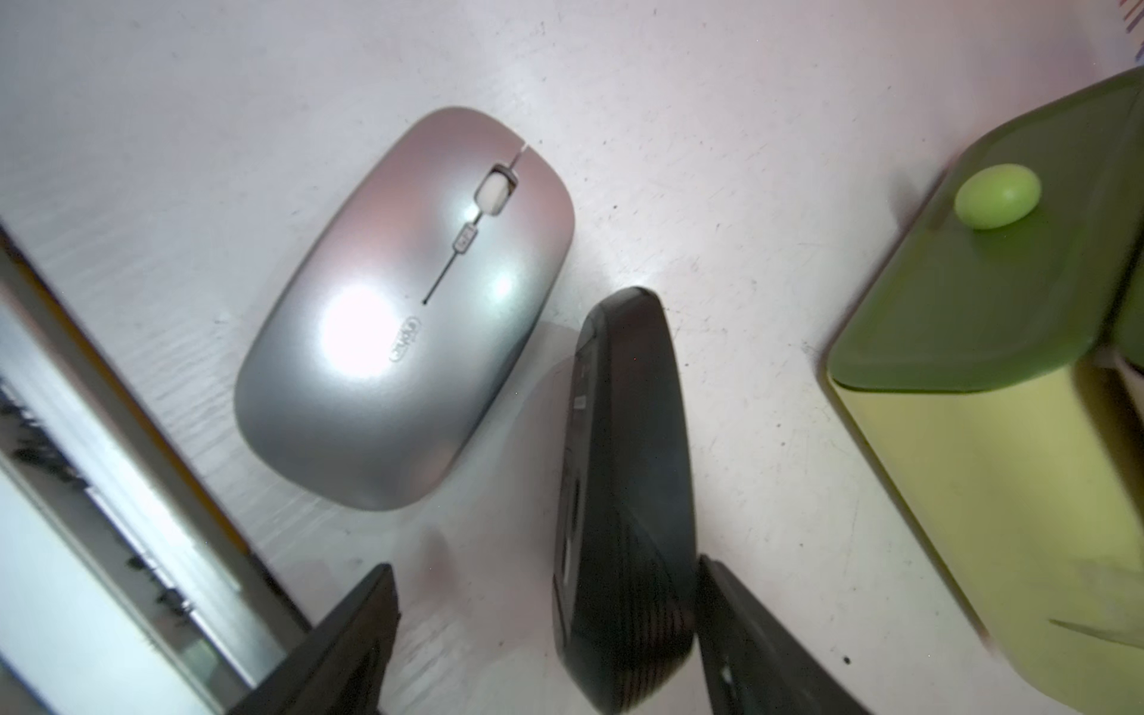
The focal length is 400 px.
Query: Which of the silver mouse at pixel (408, 310) or the black mouse at pixel (625, 494) could be slid right, as the camera sees it, without getting any closer to the other?
Result: the black mouse
Query: If I drag the silver mouse at pixel (408, 310) straight toward the black mouse at pixel (625, 494), which way does it move in the image, right or left?
Result: right
